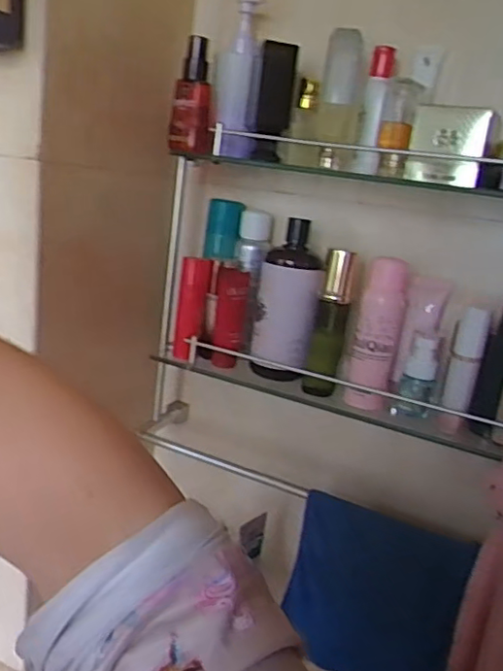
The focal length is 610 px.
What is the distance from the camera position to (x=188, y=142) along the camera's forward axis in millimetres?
693

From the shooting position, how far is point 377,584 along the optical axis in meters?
0.671

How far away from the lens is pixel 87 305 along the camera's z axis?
72.4 cm

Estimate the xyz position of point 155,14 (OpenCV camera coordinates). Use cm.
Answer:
(-10.0, -33.5, 65.4)

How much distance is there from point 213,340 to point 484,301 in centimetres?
30.2

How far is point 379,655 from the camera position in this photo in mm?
693

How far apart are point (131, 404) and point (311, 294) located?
278 millimetres

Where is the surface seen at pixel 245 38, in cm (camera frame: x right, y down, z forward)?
(-0.7, -33.6, 70.7)

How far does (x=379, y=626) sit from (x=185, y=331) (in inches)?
16.12

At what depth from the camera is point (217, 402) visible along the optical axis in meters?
0.846

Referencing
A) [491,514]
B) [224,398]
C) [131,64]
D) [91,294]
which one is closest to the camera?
[491,514]

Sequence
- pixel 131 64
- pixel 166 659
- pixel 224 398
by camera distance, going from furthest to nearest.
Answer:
1. pixel 224 398
2. pixel 131 64
3. pixel 166 659

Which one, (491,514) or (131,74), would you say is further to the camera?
(131,74)

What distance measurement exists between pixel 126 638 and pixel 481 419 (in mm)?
474

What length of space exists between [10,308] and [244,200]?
31.7 cm

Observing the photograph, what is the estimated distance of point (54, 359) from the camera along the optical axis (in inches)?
28.42

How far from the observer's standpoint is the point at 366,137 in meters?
0.651

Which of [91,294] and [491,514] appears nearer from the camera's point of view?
[491,514]

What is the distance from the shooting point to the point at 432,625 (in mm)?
652

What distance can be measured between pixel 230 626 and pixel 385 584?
485mm

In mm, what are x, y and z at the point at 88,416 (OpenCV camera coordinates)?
(-71, 35, 265)

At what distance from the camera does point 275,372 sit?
70.9cm

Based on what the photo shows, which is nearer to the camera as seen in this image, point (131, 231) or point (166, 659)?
point (166, 659)
